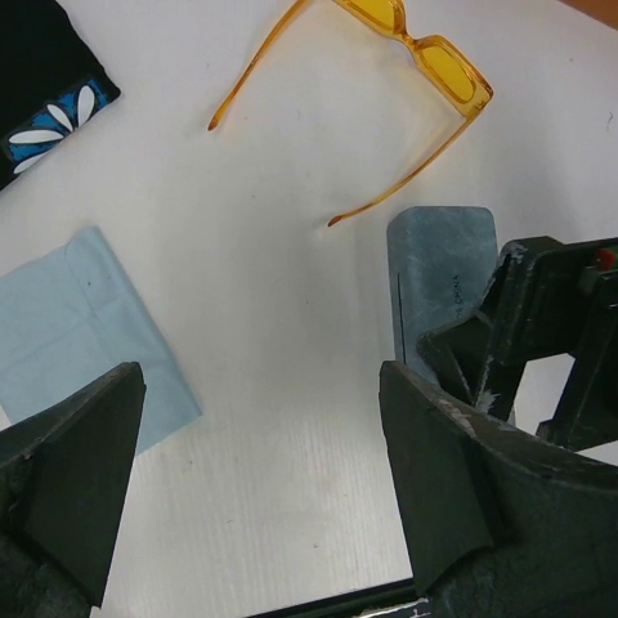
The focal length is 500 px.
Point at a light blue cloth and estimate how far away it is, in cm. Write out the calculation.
Pixel: (59, 321)
Edge pixels: (2, 404), (151, 318)
Apparent size = sqrt((151 - 2)**2 + (404 - 318)**2) = 172 px
True size ~ 10.3 cm
Depth = focal length * true size / apparent size = 500 * 10.3 / 172 = 29.9 cm
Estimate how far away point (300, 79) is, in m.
0.361
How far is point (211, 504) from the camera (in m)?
0.314
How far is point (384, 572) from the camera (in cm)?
32.7
